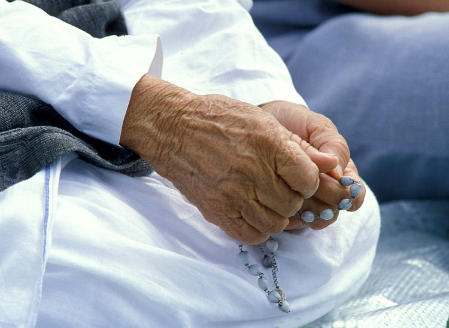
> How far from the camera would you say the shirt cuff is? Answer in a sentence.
The z-distance from the camera to the shirt cuff is 62.7 centimeters.
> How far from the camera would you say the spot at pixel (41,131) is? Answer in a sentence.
The z-distance from the camera to the spot at pixel (41,131) is 60.5 centimeters.
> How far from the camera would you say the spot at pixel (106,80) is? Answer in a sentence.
The z-distance from the camera to the spot at pixel (106,80) is 62.9 centimeters.
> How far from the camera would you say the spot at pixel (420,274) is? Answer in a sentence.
The z-distance from the camera to the spot at pixel (420,274) is 81.7 centimeters.
